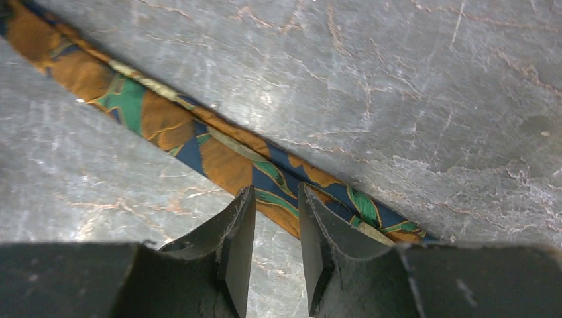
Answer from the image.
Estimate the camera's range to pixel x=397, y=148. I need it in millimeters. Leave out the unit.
168
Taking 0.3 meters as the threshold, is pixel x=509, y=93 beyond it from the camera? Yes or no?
No
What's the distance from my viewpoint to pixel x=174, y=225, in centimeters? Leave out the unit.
20.6
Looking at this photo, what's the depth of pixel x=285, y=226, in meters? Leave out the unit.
0.185
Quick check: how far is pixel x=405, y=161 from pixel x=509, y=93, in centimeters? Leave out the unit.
6.3
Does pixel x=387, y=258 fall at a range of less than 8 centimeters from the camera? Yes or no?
Yes
